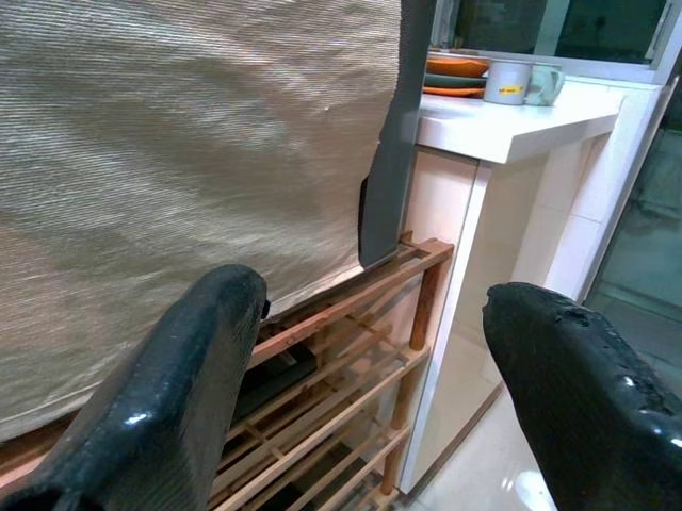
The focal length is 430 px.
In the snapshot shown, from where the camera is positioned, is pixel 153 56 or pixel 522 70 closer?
pixel 153 56

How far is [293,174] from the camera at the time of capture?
333mm

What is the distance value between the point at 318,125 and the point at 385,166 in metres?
0.131

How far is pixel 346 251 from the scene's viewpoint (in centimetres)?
43.4

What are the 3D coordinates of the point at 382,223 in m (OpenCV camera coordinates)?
(0.048, -0.031, 0.476)

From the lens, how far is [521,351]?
86 mm

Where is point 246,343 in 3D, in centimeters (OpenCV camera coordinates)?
(-2.0, 2.0, 9.4)

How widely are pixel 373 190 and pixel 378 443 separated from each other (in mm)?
515

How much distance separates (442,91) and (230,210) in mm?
710

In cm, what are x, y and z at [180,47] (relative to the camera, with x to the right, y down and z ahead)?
(-8.6, -11.1, 23.5)

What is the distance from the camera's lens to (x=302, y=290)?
0.398 m

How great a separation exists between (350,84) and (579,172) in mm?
751

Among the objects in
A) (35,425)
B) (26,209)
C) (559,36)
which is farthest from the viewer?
(559,36)

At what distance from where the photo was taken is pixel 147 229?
0.263 m

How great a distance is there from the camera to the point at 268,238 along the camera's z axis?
13.48 inches

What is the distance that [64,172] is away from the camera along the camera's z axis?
0.220m

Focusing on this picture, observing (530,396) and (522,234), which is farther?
(522,234)

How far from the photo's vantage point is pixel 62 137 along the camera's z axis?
213mm

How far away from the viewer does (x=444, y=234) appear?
613mm

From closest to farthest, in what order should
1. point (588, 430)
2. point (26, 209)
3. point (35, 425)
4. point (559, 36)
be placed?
point (588, 430) < point (26, 209) < point (35, 425) < point (559, 36)

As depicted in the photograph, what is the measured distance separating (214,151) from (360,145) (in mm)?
143

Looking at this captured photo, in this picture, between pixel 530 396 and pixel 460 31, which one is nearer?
pixel 530 396

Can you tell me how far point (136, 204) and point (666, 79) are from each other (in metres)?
1.014
